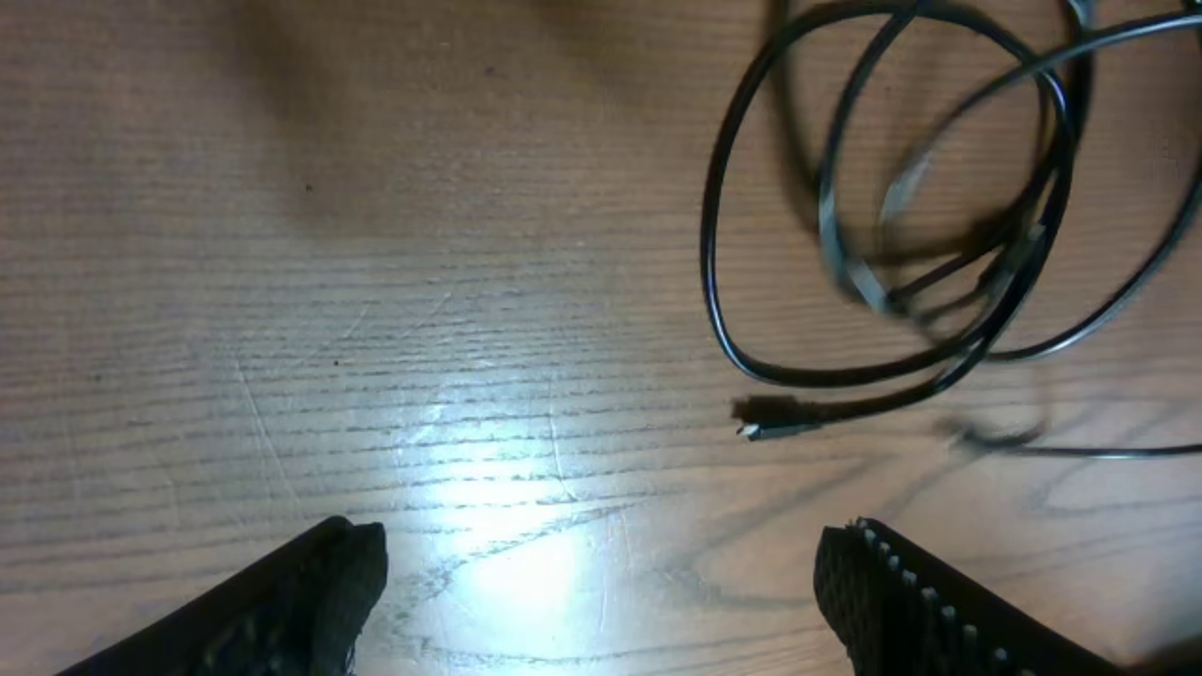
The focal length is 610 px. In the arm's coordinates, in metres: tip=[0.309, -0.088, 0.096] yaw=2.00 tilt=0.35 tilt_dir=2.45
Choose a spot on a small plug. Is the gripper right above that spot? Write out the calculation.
Small plug: pixel (774, 415)
Spot straight below the gripper: (495, 347)
Offset right in the image: about 0.105 m
Offset up in the image: about -0.037 m
Image right, in the arm's axes = (cos(yaw), sin(yaw)) = (cos(2.00), sin(2.00)) = (-0.416, 0.909)
Image up, in the arm's axes = (-sin(yaw), cos(yaw)) = (-0.909, -0.416)
Move = offset right * image right + offset up * image up = 0.105 * (-0.416, 0.909) + (-0.037) * (-0.909, -0.416) = (-0.010, 0.111) m
Target = tip + move = (0.309, -0.088) + (-0.010, 0.111) = (0.299, 0.023) m
Distance to move = sqrt((-0.010)^2 + 0.111^2) = 0.111 m
Lined up (within 0.02 m)? 0.111 >= 0.02, so no
